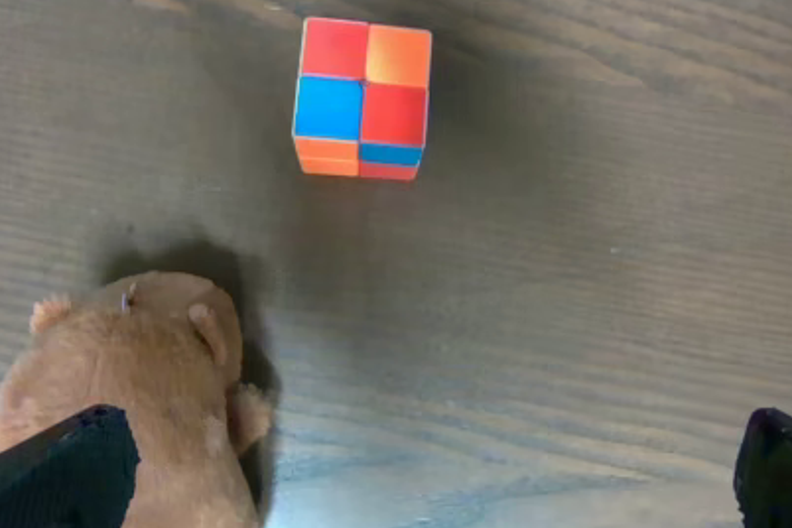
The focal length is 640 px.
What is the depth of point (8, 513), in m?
0.071
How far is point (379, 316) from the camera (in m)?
0.276
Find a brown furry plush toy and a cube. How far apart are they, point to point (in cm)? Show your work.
Brown furry plush toy: at (134, 349), depth ≈ 19.3 cm
Cube: at (363, 93), depth ≈ 24.2 cm
Difference across the image ≈ 10.8 cm
Depth difference = 24.2 - 19.3 = 4.9 cm
Straight-line distance = sqrt(difference across the image^2 + depth difference^2) = sqrt(10.8^2 + 4.9^2) = 11.9 cm
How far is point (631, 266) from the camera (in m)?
0.293
